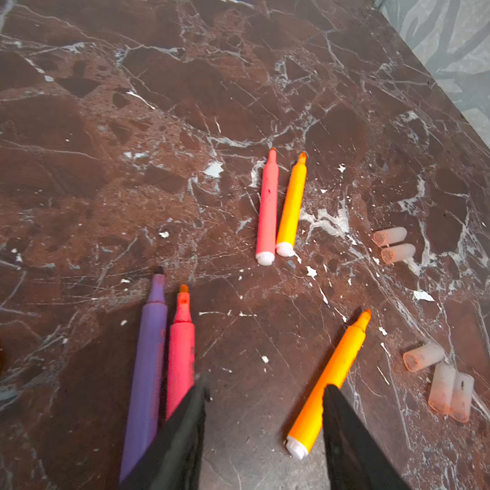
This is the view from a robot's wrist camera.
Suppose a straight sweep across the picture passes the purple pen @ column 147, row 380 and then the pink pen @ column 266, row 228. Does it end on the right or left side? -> right
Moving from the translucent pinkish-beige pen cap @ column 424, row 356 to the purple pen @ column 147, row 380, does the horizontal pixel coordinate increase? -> no
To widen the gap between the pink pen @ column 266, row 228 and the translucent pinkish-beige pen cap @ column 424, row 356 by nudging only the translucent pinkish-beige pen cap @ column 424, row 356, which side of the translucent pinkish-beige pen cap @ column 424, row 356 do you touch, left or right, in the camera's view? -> left
